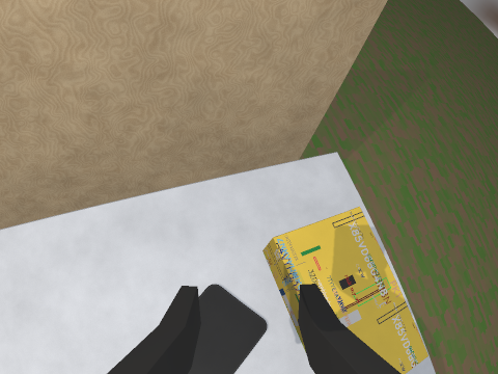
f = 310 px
* **lateral correction for the box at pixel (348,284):** right
* **forward reach from the jaw tips to the box (millimetres):** 184
* **finger alignment to the phone (millimetres; count right and down as positive):** -25, 138
* **the phone depth along approach from the jaw tips (millimetres):** 173
